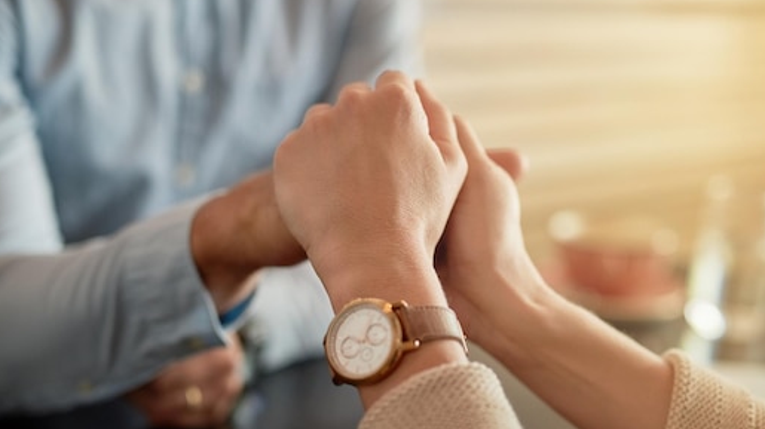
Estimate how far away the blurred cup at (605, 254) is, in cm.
132.7
